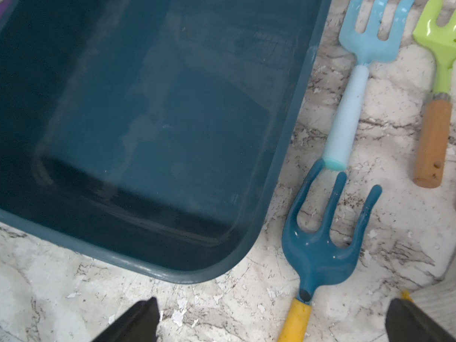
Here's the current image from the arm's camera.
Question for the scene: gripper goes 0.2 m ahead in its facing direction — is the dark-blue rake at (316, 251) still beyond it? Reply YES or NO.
NO
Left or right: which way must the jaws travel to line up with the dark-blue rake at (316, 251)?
Right
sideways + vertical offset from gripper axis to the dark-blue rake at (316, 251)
Right: 0.043 m; down: 0.066 m
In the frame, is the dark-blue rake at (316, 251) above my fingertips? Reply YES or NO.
YES
